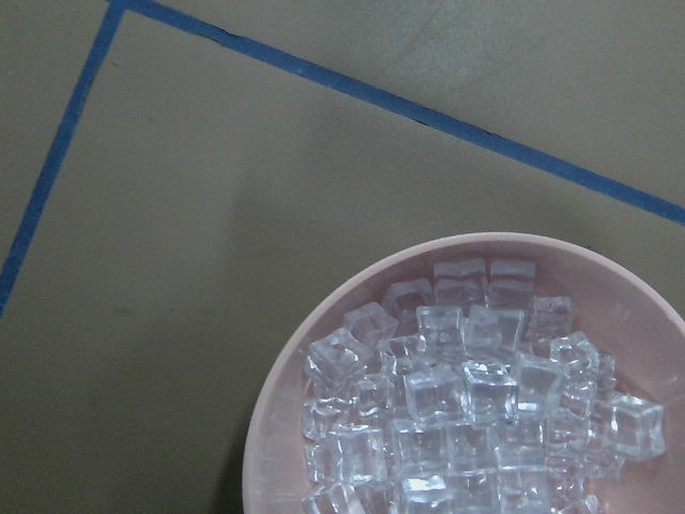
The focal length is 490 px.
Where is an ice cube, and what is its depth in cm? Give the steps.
Position in the image: (488, 398)
Edges: (465, 392), (517, 392)
Apparent size = 517 - 465 = 52 px
True size ≈ 2.5 cm
Distance from the camera = focal length * true size / apparent size = 490 * 2.5 / 52 = 23.6 cm
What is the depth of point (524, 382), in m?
0.240
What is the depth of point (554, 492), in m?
0.248
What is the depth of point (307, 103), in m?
0.295
